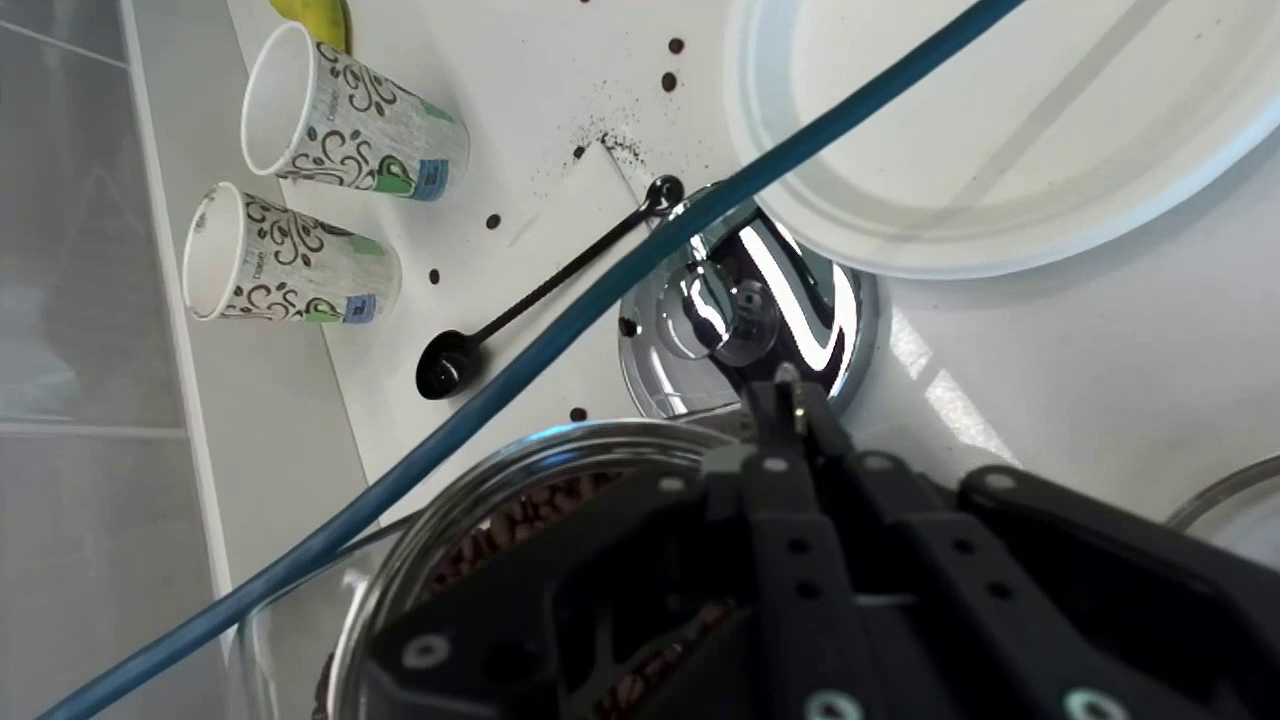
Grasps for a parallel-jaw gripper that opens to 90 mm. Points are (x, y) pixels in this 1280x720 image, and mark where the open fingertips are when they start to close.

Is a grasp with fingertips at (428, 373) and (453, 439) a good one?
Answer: No

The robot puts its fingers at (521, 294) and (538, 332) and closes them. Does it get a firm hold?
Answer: Yes

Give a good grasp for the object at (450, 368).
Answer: [[492, 299], [522, 366]]

